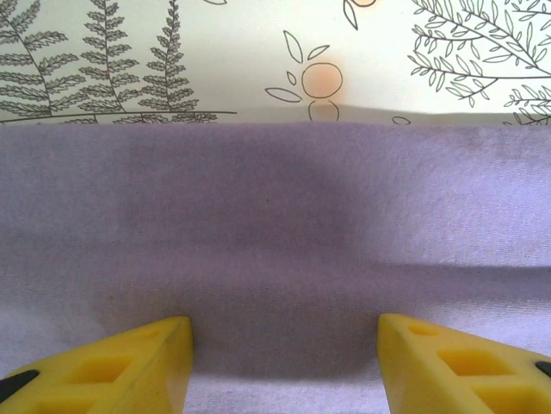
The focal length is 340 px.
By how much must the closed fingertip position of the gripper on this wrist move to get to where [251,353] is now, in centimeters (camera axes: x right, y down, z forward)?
(-1.0, 0.8, 0.5)

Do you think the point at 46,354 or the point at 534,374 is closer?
the point at 534,374

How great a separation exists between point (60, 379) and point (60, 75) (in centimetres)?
8.0

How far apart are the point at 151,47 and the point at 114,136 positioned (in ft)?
0.094

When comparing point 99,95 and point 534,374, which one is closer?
point 534,374

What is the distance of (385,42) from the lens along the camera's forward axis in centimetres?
10.4

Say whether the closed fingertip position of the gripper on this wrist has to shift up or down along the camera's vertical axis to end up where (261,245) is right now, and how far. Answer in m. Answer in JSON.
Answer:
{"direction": "up", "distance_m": 0.023}

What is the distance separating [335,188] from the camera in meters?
0.099

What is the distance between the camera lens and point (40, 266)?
0.306ft

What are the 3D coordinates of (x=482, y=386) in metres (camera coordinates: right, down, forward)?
(0.035, 0.031, 0.057)

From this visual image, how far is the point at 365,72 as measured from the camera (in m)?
0.104

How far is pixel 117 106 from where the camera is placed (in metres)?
0.097

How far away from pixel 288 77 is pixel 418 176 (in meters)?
0.049

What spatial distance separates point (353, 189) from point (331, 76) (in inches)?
1.40

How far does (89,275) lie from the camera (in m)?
0.093

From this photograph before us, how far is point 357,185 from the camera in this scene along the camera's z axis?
9.9cm

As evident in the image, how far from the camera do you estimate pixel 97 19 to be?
95 mm

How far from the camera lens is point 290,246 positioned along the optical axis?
10.0cm

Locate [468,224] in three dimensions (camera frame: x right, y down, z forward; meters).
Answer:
(0.059, 0.005, 0.104)

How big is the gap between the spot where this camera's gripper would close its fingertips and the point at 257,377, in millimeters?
20

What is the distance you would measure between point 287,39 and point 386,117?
1.52 inches

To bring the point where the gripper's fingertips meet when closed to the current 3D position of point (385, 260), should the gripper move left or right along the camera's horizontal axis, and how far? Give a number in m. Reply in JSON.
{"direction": "right", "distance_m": 0.031}

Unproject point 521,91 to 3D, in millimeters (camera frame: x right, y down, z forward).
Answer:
(80, -38, 109)

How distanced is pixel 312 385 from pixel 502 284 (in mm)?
67
